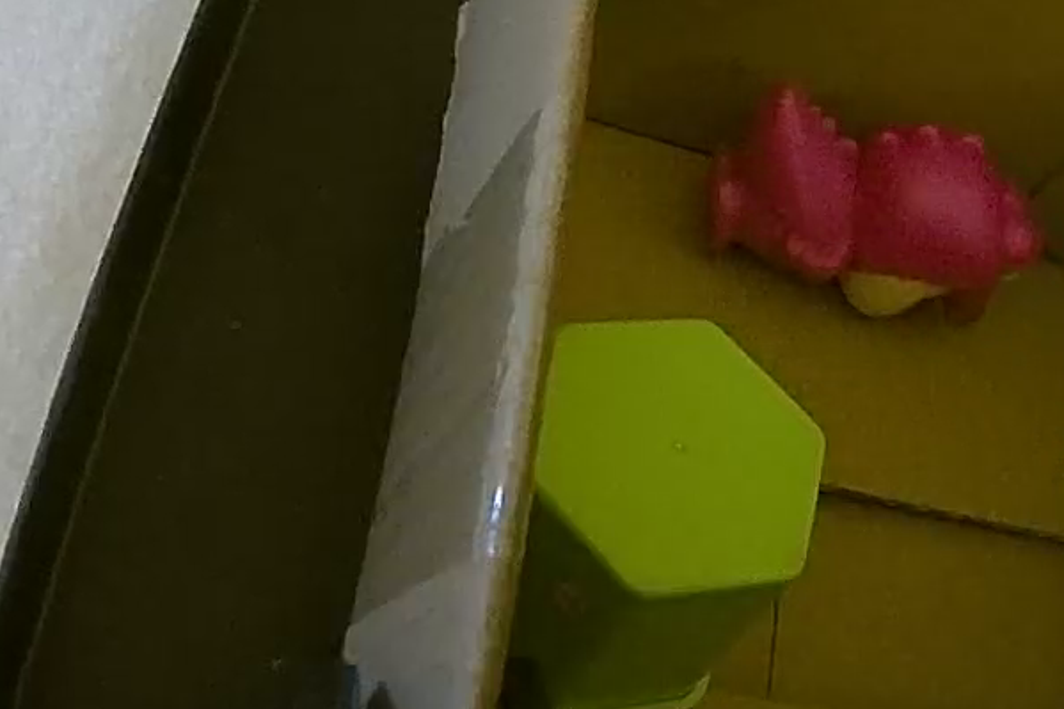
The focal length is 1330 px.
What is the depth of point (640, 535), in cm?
18.1
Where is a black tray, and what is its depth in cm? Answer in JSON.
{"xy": [201, 480], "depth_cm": 23.3}
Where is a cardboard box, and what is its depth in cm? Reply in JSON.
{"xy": [1050, 553], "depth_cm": 25.2}
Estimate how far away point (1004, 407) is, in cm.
25.6
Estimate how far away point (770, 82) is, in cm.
23.7
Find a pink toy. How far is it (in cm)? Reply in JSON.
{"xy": [912, 217], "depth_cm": 22.8}
